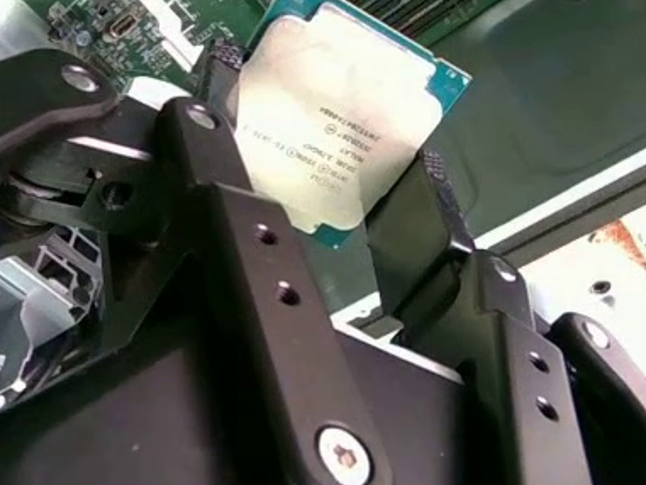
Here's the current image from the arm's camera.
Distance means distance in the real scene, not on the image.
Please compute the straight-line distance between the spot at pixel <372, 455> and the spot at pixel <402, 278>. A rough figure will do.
approx. 7cm

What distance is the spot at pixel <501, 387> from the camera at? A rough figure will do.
approx. 9cm

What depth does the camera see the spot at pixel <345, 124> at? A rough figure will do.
approx. 15cm

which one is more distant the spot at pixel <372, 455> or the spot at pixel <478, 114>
the spot at pixel <478, 114>

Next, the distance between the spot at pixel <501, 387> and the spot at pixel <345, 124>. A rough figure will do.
approx. 7cm

